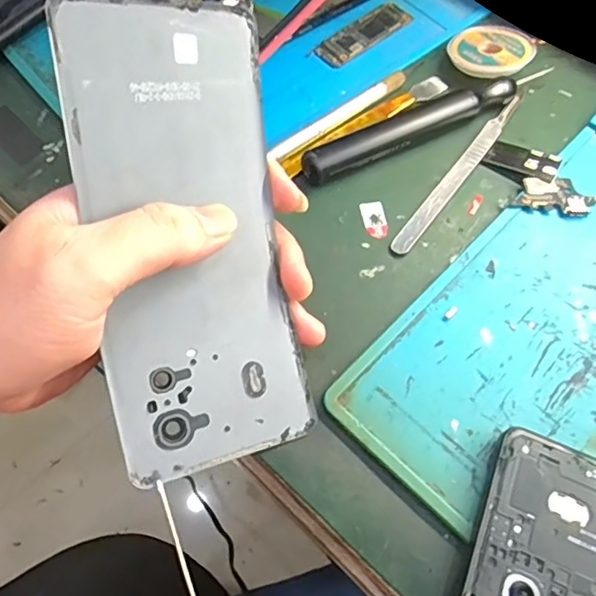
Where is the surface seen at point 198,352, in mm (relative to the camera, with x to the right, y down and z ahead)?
(-37, 20, 205)

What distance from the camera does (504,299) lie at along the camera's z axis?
244 mm

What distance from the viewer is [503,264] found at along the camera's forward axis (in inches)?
9.88

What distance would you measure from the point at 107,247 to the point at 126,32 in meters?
0.07

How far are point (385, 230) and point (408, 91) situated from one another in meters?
0.09

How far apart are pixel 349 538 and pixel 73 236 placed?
143 mm

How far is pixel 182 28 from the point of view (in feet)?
0.58

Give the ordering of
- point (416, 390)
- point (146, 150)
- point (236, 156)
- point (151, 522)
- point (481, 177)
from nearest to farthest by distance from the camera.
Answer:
point (146, 150), point (236, 156), point (416, 390), point (481, 177), point (151, 522)

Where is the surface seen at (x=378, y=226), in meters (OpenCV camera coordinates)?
(0.039, -0.034, 0.263)

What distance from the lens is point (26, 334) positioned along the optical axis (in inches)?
6.10

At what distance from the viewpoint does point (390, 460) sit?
0.21m

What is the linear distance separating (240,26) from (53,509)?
96.4 centimetres

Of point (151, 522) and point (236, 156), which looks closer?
point (236, 156)

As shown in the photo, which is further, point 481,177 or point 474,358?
point 481,177

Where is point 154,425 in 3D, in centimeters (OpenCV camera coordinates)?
(-5.2, 4.6, 19.8)

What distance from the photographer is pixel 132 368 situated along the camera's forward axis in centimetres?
19.4

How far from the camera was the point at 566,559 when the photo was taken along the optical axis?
0.19m

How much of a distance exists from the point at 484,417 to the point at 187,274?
130 millimetres

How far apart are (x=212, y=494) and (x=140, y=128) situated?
0.87 metres

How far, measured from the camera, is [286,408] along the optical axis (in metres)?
0.22

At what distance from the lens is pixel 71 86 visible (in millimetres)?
158

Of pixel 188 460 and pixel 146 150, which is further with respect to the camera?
pixel 188 460

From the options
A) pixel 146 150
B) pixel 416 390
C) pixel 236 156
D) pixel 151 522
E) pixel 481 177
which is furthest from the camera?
pixel 151 522
